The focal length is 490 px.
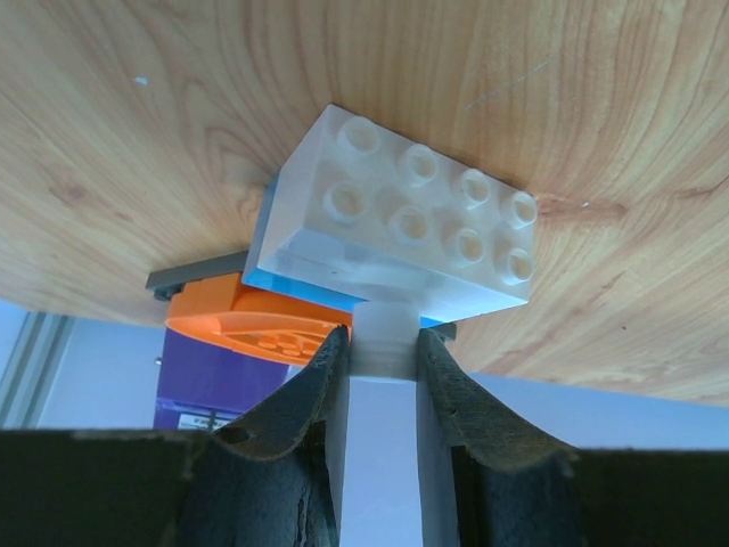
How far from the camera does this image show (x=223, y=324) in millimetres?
244

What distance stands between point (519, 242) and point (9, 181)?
18.7 cm

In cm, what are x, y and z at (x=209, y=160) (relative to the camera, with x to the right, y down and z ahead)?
(-4.6, -3.4, 14.9)

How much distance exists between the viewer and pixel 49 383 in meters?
0.511

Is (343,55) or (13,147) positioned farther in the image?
(13,147)

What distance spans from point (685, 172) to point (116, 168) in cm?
16.6

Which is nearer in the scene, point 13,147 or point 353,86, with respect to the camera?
point 353,86

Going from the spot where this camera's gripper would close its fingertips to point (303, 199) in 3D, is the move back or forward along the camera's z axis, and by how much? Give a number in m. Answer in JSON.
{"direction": "back", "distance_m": 0.041}

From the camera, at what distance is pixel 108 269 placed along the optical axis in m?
0.294

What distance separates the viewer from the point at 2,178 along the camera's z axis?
0.189 meters

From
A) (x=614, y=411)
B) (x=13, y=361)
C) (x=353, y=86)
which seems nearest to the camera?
(x=353, y=86)

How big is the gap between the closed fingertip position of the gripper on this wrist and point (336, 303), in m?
0.019

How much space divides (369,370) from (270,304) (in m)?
0.090

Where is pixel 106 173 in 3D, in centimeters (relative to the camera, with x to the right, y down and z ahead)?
(-8.7, -3.4, 17.0)

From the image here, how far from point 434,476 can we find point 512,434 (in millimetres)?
24

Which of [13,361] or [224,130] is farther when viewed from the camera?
[13,361]

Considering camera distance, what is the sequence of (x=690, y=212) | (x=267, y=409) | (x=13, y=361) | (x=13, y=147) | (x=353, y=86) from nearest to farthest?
(x=267, y=409), (x=353, y=86), (x=690, y=212), (x=13, y=147), (x=13, y=361)

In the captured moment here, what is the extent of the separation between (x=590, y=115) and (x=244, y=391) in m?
0.301

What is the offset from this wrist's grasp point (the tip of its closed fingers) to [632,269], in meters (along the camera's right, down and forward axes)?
(0.090, -0.020, 0.022)

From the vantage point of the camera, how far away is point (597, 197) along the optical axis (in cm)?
13.1

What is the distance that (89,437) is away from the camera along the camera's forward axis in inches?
1.36

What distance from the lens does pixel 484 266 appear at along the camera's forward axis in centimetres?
12.2

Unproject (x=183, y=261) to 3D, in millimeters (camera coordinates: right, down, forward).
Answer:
(-92, -6, 256)

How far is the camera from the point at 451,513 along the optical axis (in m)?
0.065

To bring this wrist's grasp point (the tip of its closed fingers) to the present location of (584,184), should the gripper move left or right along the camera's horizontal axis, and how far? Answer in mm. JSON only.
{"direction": "right", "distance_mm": 51}

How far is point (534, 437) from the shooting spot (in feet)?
0.230

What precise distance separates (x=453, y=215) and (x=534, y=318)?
0.493 ft
